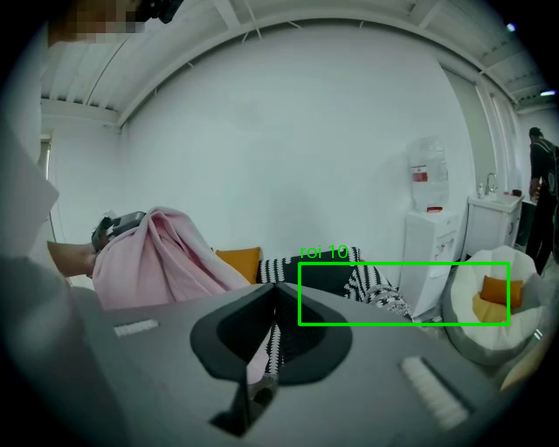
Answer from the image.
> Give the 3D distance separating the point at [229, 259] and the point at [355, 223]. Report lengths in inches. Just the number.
43.0
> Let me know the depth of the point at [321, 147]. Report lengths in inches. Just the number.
34.4
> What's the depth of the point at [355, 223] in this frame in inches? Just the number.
37.4
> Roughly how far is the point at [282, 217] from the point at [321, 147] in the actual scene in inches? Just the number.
24.4
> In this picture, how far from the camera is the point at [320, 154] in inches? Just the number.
35.0
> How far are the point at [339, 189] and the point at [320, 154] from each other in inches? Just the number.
11.4
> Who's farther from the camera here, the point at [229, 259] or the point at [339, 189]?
point at [229, 259]
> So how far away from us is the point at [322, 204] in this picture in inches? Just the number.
38.0
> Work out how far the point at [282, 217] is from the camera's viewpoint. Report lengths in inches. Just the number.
41.0
